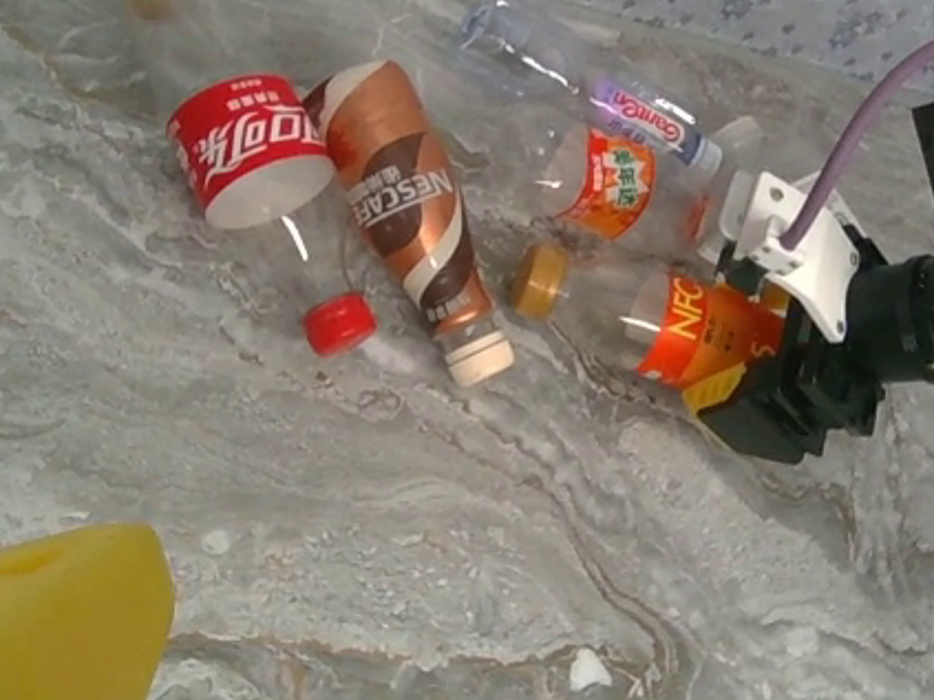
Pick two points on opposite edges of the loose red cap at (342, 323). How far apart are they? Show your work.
Real span ≈ 2.9 cm
Edge pixels: (308, 337), (372, 312)
Span in pixels = √((372 − 308)² + (337 − 312)²) = 69 px
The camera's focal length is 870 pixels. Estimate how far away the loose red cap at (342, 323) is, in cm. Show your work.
Distance from the camera = focal length × real span ÷ span in pixels = 870 × 2.9 ÷ 69 = 36.6 cm
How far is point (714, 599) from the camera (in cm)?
45.4
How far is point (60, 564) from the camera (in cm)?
7.8
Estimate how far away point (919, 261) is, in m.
0.397
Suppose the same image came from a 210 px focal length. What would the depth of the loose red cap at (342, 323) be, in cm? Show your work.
Distance from the camera = focal length × real span ÷ span in pixels = 210 × 2.9 ÷ 69 = 8.8 cm
